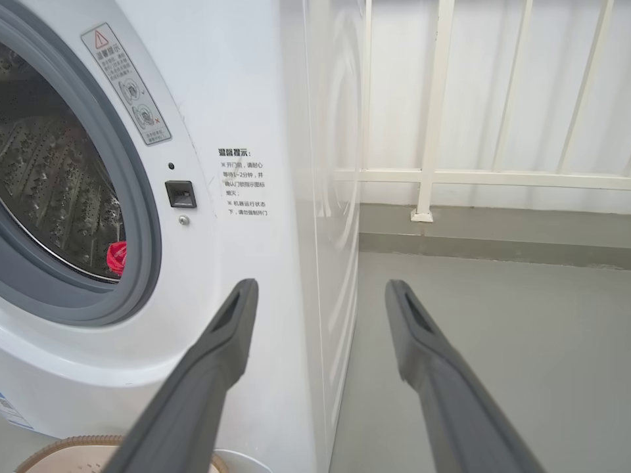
### Which is at a greater distance from the camera, the steel drum @ (x=45, y=167) or point (x=171, y=238)? Answer in a sentence.
That would be the steel drum @ (x=45, y=167).

### Checking: how far is the white railing @ (x=431, y=131) from my camera right now? Give it in mm. Tell me briefly.
Looks like 869 mm.

### How far is the white railing @ (x=431, y=131) from point (x=464, y=164)? Give it in mm. Answer in a sentence.
I get 189 mm.

### How far is it from point (x=103, y=137) over to the steel drum @ (x=45, y=167)? Give it in mm. Tell me briefly.
About 402 mm, straight-line.

### Tell me the distance from the camera to point (x=264, y=64). Give it in mm. Answer in a sentence.
It's 168 mm away.

### Estimate the distance between the camera and point (x=103, y=137). Give it in mm. Tell me briefly.
Around 229 mm.

### Camera distance of point (x=464, y=164)? Give it in mm. Answer in a sentence.
The camera is 978 mm from point (x=464, y=164).

